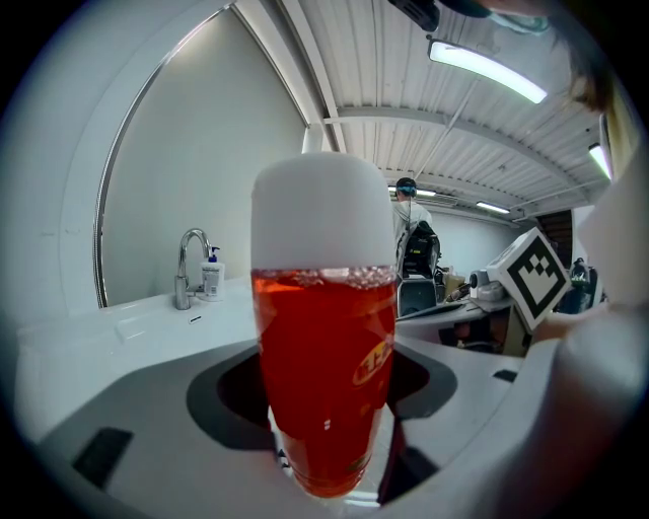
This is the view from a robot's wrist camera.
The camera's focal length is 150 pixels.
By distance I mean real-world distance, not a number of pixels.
Can you estimate how far the point at <424, 200> is from the point at <300, 127>? Reply in plain English. -> The direct distance between the point at <300, 127> and the point at <424, 200> works out to 3.31 meters.
The point at <424, 200> is how far from the camera? Reply in plain English. -> Seen from the camera, the point at <424, 200> lies at a depth of 3.24 meters.
Measure the straight-line distance from the point at <417, 162> to the point at <212, 162>. Reply in plain English. -> The Euclidean distance from the point at <417, 162> to the point at <212, 162> measures 3.24 meters.
Determine the distance from the point at <203, 264> to the point at <363, 123>. Reply in plain English. -> The direct distance between the point at <203, 264> and the point at <363, 123> works out to 2.49 meters.
